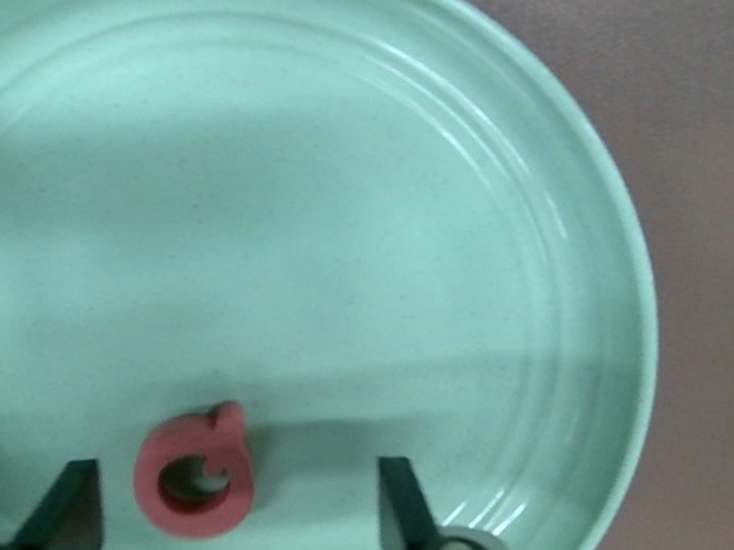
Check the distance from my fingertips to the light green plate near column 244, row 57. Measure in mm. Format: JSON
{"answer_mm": 103}
